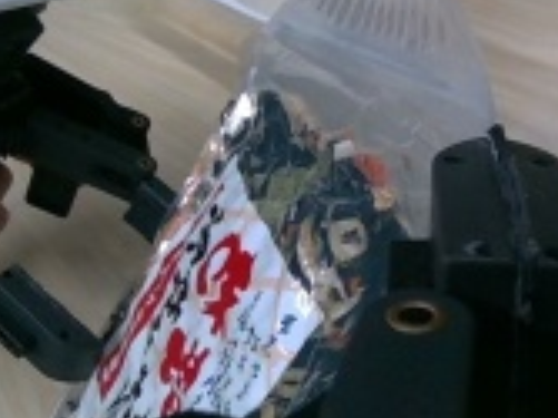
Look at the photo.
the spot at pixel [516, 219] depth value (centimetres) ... 8.4
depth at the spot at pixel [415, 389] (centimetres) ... 6.1
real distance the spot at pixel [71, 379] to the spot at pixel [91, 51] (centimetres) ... 27.7
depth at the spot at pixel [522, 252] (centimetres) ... 7.7
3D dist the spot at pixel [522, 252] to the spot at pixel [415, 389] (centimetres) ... 2.5
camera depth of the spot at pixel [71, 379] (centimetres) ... 24.9
